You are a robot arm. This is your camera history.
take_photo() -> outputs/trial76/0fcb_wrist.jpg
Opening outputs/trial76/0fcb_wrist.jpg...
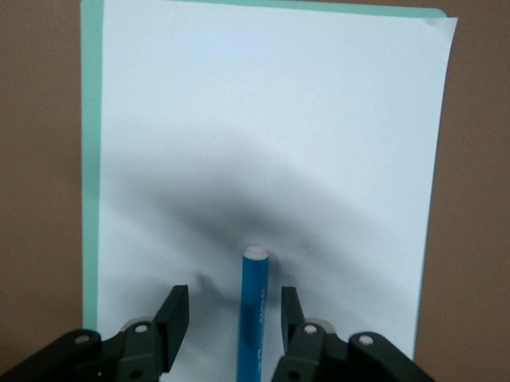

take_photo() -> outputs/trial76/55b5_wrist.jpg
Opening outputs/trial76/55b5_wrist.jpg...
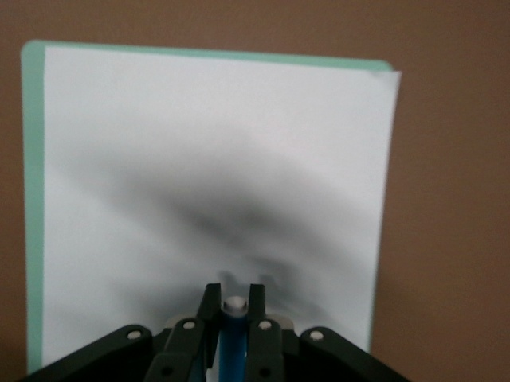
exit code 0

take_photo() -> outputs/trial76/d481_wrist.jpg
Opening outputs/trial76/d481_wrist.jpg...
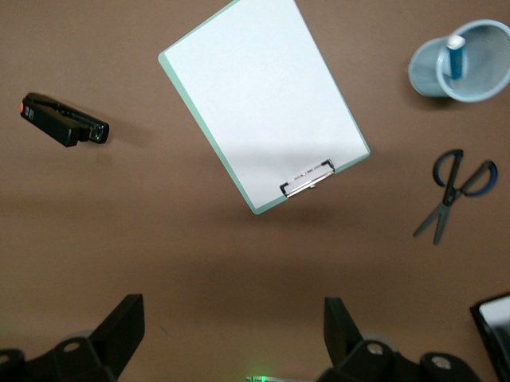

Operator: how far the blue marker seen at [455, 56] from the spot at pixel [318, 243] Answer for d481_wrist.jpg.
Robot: ~34.0 cm.
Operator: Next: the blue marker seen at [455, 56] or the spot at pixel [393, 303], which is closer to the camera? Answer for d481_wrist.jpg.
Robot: The blue marker seen at [455, 56].
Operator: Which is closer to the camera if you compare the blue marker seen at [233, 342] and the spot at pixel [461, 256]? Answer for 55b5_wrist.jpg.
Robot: The blue marker seen at [233, 342].
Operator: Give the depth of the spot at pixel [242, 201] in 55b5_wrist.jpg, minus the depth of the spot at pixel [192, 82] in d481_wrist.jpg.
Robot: -30.5 cm.
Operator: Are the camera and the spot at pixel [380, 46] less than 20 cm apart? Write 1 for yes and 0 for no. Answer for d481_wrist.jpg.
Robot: 0
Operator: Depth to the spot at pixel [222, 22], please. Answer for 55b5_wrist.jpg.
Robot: ~18.2 cm.
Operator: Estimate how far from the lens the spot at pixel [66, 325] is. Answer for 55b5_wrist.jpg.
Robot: ~19.6 cm.
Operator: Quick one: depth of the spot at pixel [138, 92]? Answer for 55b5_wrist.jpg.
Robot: ~18.4 cm.
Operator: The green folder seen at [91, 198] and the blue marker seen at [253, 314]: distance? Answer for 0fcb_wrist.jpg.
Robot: ~12.7 cm.
